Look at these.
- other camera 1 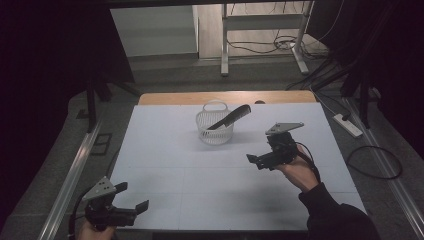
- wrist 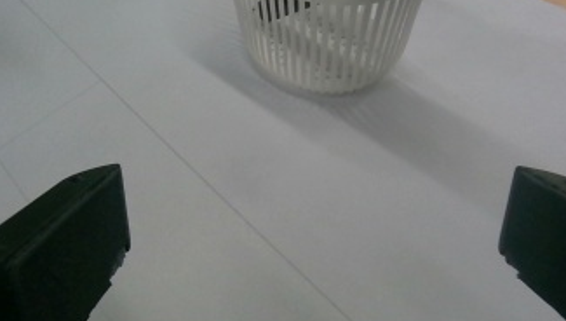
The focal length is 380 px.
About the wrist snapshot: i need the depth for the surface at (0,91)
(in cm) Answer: Looks like 30 cm.
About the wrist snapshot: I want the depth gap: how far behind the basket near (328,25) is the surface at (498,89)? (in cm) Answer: 5 cm, approximately.
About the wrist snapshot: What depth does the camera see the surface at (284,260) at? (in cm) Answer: Close to 22 cm.
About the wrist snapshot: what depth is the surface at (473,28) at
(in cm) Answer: I'd say 30 cm.
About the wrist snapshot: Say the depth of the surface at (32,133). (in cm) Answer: The depth is 28 cm.
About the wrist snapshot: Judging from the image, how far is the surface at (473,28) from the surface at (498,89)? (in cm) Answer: roughly 6 cm
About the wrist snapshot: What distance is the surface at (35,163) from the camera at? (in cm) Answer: I'd estimate 26 cm.
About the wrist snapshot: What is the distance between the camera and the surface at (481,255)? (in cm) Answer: About 21 cm.
